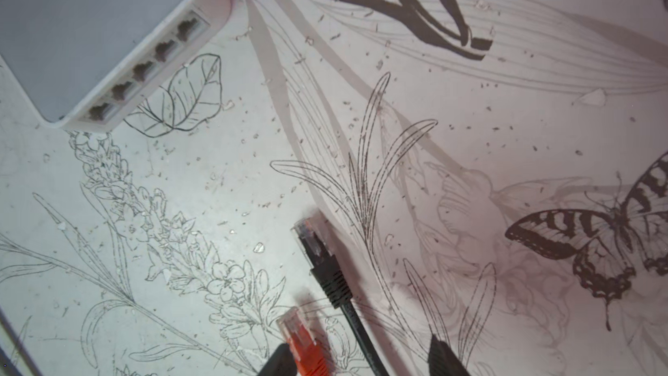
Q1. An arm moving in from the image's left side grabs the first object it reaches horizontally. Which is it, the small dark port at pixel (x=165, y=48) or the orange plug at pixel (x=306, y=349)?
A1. The small dark port

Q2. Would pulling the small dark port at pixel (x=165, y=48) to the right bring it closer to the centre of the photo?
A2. Yes

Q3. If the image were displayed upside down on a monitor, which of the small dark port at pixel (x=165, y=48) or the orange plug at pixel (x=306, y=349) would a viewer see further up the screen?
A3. The orange plug

